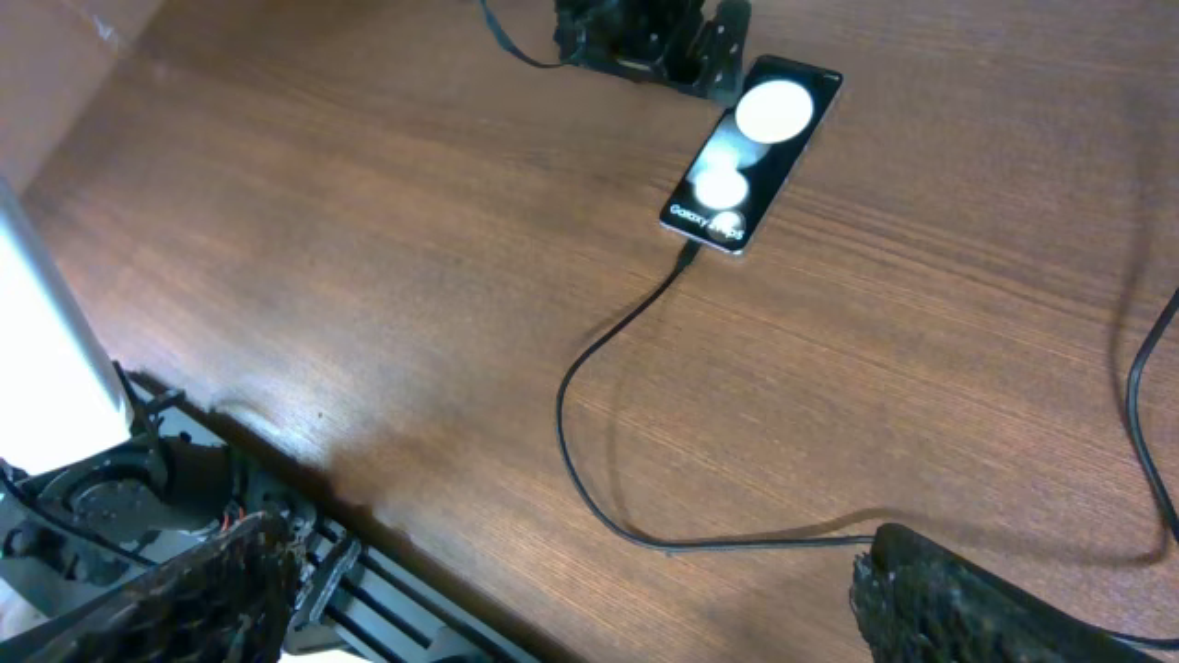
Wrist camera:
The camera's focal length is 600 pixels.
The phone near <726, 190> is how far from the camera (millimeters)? 446
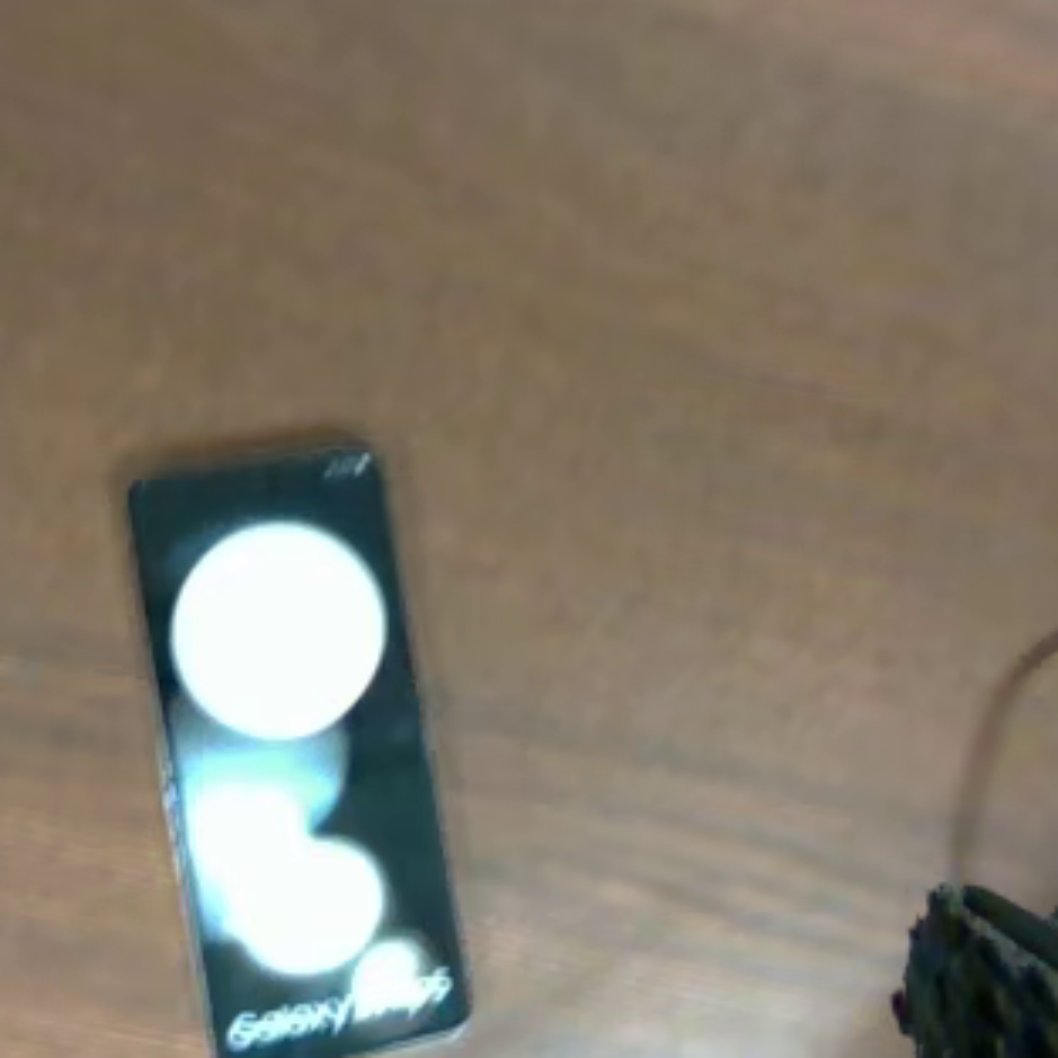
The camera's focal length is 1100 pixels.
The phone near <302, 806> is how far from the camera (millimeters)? 302
